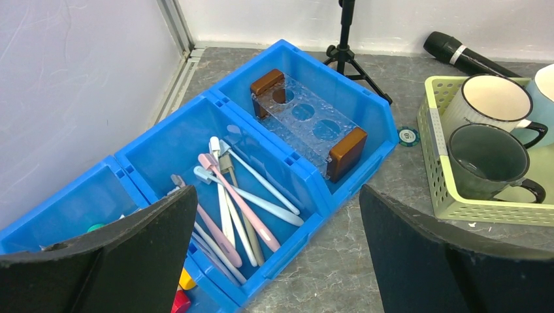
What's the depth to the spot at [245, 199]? 16.8 inches.
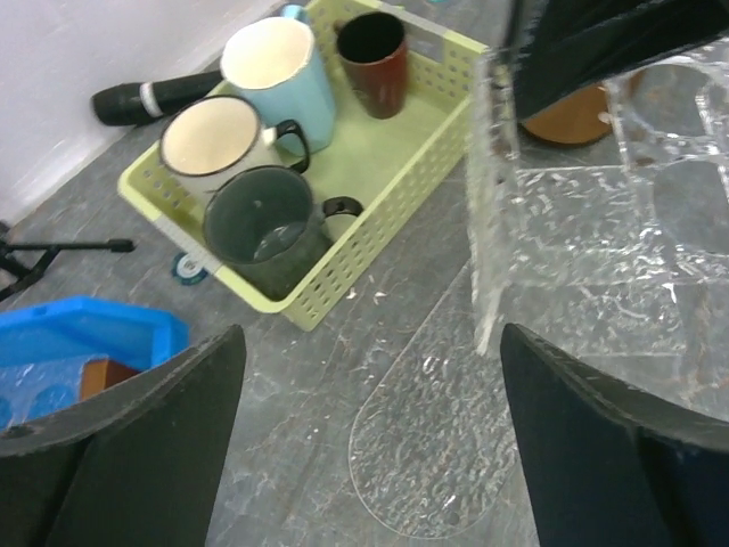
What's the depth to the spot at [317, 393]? 15.9 inches.
